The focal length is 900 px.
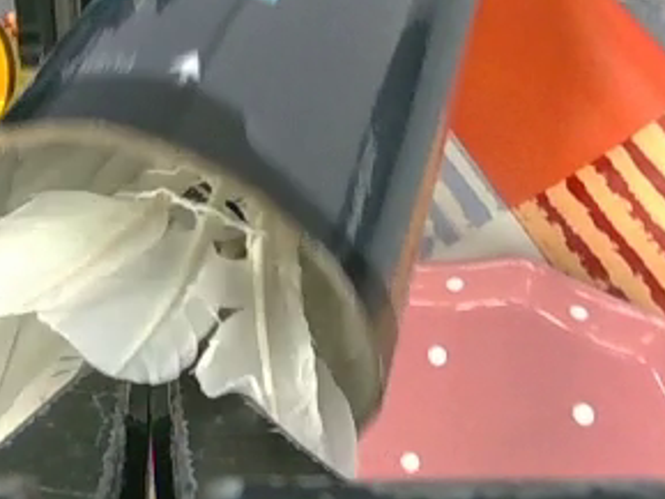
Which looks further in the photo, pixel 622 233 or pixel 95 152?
pixel 622 233

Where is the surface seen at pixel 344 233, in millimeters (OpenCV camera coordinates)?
(1, -2, 114)

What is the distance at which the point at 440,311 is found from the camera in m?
0.33

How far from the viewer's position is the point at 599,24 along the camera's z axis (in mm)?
364

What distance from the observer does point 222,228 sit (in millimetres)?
120

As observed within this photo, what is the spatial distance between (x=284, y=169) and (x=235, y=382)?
1.06 inches

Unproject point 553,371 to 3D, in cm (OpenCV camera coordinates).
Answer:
(7.3, 4.1, 32.6)

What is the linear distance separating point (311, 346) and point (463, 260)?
0.22 m

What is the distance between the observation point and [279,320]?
4.49 inches

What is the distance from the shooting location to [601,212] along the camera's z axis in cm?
34.8

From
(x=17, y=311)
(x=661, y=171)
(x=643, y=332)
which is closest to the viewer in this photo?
(x=17, y=311)

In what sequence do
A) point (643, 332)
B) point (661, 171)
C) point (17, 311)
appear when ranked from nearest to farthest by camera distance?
point (17, 311)
point (643, 332)
point (661, 171)

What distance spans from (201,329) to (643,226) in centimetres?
26.5

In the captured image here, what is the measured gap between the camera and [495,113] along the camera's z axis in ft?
1.19

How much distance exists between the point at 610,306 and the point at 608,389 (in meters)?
0.03

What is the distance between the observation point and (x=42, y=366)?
119 mm

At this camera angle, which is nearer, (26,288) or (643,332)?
(26,288)

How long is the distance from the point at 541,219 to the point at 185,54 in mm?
251

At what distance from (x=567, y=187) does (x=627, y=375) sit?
0.07 metres

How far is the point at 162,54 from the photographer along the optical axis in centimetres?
11.8

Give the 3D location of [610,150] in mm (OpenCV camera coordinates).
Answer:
(100, -37, 351)

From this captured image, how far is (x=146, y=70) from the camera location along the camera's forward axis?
115mm

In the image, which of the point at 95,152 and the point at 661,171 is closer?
the point at 95,152
